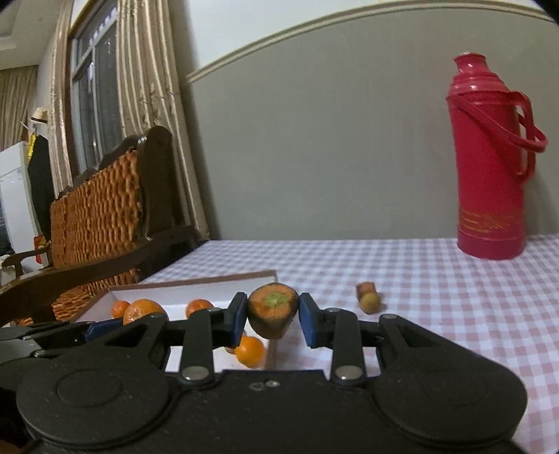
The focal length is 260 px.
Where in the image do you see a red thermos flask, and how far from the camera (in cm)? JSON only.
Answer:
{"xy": [491, 161], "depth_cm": 29.1}

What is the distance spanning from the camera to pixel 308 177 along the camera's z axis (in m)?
0.623

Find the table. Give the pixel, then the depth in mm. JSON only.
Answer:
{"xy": [436, 279], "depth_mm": 333}

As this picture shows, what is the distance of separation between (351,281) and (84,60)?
86.85 inches

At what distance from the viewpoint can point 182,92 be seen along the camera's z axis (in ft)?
2.409

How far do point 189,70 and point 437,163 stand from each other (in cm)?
79.6

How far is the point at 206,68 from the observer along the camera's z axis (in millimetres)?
663

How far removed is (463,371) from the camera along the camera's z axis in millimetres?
48

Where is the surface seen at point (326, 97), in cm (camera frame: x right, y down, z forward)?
(12.2, -32.0, 53.6)

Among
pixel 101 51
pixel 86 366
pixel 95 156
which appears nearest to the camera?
pixel 86 366

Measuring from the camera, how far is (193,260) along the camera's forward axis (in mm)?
639

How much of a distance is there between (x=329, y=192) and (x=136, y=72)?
0.800m

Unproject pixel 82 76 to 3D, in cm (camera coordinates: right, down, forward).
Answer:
(-152.2, -127.2, 135.6)

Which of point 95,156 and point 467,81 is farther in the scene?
point 95,156

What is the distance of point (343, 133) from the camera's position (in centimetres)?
54.5

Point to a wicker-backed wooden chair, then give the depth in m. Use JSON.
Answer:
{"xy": [101, 213], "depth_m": 0.825}

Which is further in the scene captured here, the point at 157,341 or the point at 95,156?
the point at 95,156

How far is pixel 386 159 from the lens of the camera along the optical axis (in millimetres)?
515

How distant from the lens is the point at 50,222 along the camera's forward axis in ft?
4.879

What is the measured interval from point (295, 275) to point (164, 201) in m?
0.497
